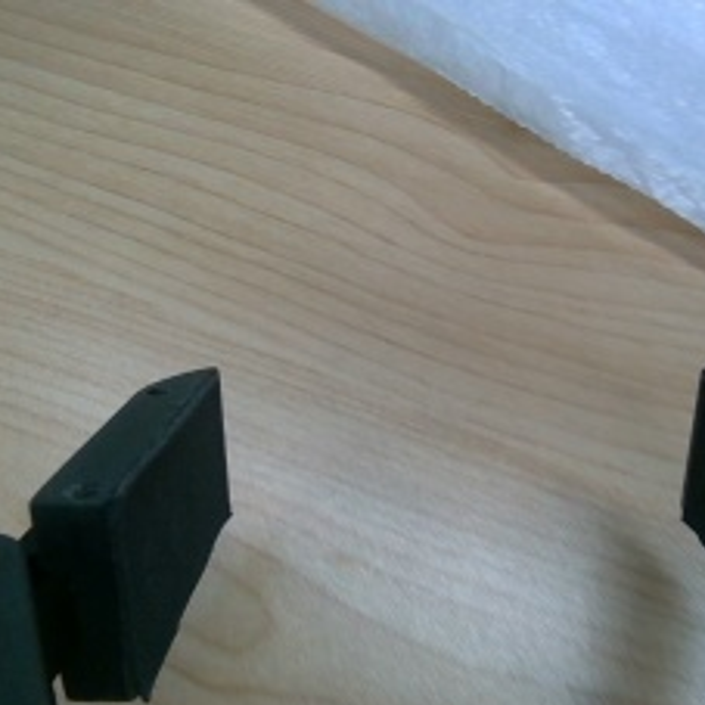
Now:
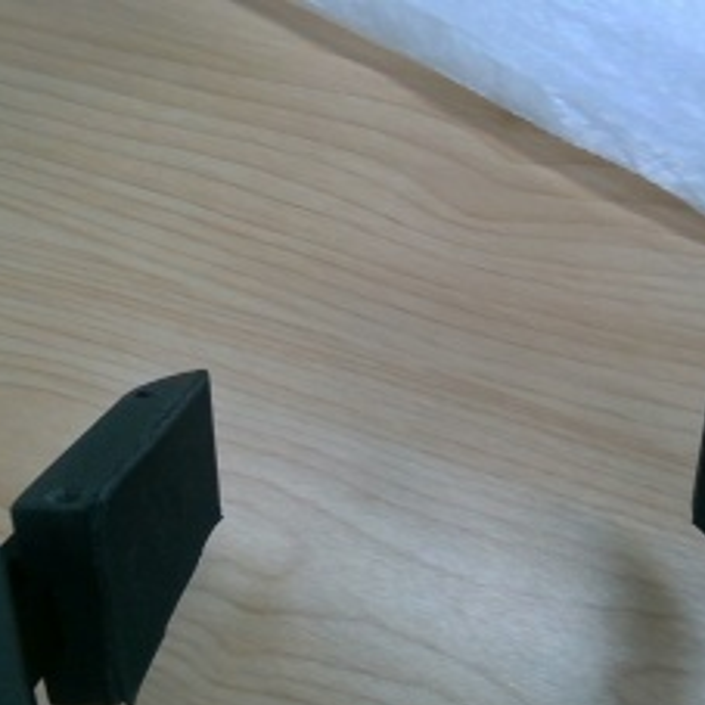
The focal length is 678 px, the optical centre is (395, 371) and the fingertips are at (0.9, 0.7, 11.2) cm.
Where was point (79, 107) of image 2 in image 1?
[51, 99]
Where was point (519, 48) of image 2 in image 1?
[527, 52]
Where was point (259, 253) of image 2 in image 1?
[238, 272]
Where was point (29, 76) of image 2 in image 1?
out of view
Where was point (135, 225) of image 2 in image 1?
[105, 235]
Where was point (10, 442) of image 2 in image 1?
out of view
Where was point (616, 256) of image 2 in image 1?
[624, 287]
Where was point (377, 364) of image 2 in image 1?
[358, 403]
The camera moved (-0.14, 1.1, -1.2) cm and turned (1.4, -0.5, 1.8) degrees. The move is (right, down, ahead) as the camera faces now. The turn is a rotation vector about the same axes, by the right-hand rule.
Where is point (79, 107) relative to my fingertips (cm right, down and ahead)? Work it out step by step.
In image 1: (51, 99)
Lens distortion: small
Without the rotation = (51, 99) rotated by (-1.4, 0.5, -1.8) degrees = (54, 130)
Parallax in x = 54 - 79 = -25 px
Pixels from centre = 54 - 395 = -341 px
Depth = (focal length * move right - pixels from centre * move ahead) / parallax = (678 * (-0.14) - (-341) * (-1.2)) / (-25) = (-94.92 - 409.2) / (-25) = -504.12 / (-25) = 20.2 cm
Right of the camera ≈ -9.5 cm
Down from the camera ≈ -8.0 cm
Offset = (right, down, depth) - fingertips = (-9.5, -8.0, 20.2) - (0.9, 0.7, 11.2) = (-10.4, -8.7, 9.0) cm
Is that point where the fingertips would close? no
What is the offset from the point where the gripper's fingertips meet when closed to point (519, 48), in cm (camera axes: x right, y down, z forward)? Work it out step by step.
In image 1: (527, 52)
Lens distortion: small
Without the rotation = (527, 52) rotated by (-1.4, 0.5, -1.8) degrees = (522, 67)
Parallax in y = 67 - 48 = 19 px
Pixels from centre = 67 - 371 = -304 px
Depth = (focal length * move down - pixels from centre * move ahead) / parallax = (678 * 1.1 - (-304) * (-1.2)) / 19 = (745.8 - 364.8) / 19 = 381 / 19 = 20.1 cm
Right of the camera = (x - centre x) * depth / focal length = (519 - 395) * 20.1 / 678 = 3.7 cm
Down from the camera = (y - centre y) * depth / focal length = (48 - 371) * 20.1 / 678 = -9.6 cm
Offset = (right, down, depth) - fingertips = (3.7, -9.6, 20.1) - (0.9, 0.7, 11.2) = (2.8, -10.3, 8.9) cm
Is that point where the fingertips would close? no
